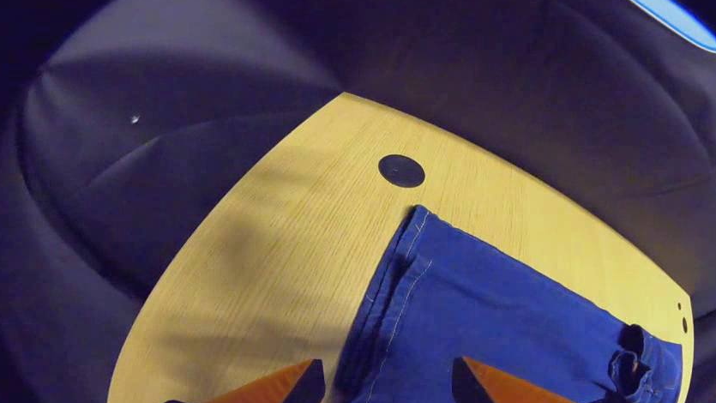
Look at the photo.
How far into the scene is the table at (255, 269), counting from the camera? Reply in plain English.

Approximately 0.194 m.

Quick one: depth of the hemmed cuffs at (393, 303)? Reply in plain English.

0.191 m.

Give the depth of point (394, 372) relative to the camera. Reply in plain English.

Point (394, 372) sits about 0.153 m away.

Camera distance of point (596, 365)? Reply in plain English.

The camera is 0.163 m from point (596, 365).

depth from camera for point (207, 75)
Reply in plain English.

I'd say 0.331 m.

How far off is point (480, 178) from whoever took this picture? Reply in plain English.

Approximately 0.326 m.

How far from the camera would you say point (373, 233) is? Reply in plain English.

Maybe 0.238 m.

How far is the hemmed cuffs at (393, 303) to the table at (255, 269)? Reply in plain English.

Just about 0.109 m.

